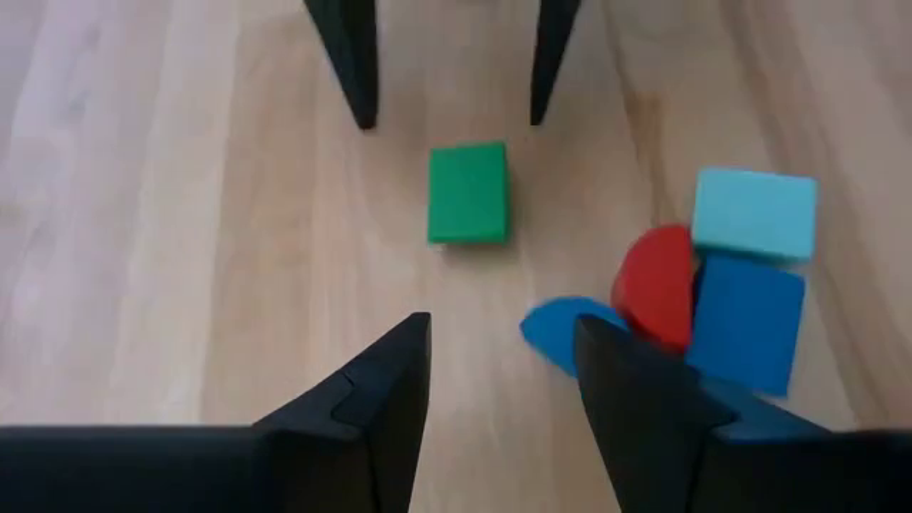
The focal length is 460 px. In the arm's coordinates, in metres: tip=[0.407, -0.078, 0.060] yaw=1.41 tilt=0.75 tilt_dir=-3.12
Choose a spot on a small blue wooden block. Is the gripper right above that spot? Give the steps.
Small blue wooden block: pixel (546, 327)
Spot straight below the gripper: (516, 377)
Error right in the picture ≈ 0.011 m
Error up in the picture ≈ 0.011 m
Picture right, in the arm's axes = (cos(yaw), sin(yaw)) = (cos(1.41), sin(1.41)) = (0.160, 0.987)
Picture up, in the arm's axes = (-sin(yaw), cos(yaw)) = (-0.987, 0.160)
Move = error right * picture right + error up * picture up = 0.011 * (0.160, 0.987) + 0.011 * (-0.987, 0.160) = (-0.009, 0.013) m
Target = tip + move = (0.407, -0.078) + (-0.009, 0.013) = (0.398, -0.065) m
Distance to move = sqrt((-0.009)^2 + 0.013^2) = 0.016 m
Lined up (within 0.02 m)? 0.016 < 0.02, so yes
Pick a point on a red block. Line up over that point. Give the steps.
Red block: pixel (650, 291)
Spot straight below the gripper: (516, 377)
Error right in the picture ≈ 0.043 m
Error up in the picture ≈ 0.020 m
Picture right, in the arm's axes = (cos(yaw), sin(yaw)) = (cos(1.41), sin(1.41)) = (0.160, 0.987)
Picture up, in the arm's axes = (-sin(yaw), cos(yaw)) = (-0.987, 0.160)
Move = error right * picture right + error up * picture up = 0.043 * (0.160, 0.987) + 0.020 * (-0.987, 0.160) = (-0.013, 0.046) m
Target = tip + move = (0.407, -0.078) + (-0.013, 0.046) = (0.394, -0.032) m
Distance to move = sqrt((-0.013)^2 + 0.046^2) = 0.048 m
Already lined up (within 0.02 m)? 0.048 >= 0.02, so no
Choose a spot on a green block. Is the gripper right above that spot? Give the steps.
Green block: pixel (466, 180)
Spot straight below the gripper: (516, 377)
Error right in the picture ≈ -0.014 m
Error up in the picture ≈ 0.069 m
Picture right, in the arm's axes = (cos(yaw), sin(yaw)) = (cos(1.41), sin(1.41)) = (0.160, 0.987)
Picture up, in the arm's axes = (-sin(yaw), cos(yaw)) = (-0.987, 0.160)
Move = error right * picture right + error up * picture up = -0.014 * (0.160, 0.987) + 0.069 * (-0.987, 0.160) = (-0.070, -0.003) m
Target = tip + move = (0.407, -0.078) + (-0.070, -0.003) = (0.337, -0.081) m
Distance to move = sqrt((-0.070)^2 + (-0.003)^2) = 0.070 m
Lined up (within 0.02 m)? 0.070 >= 0.02, so no
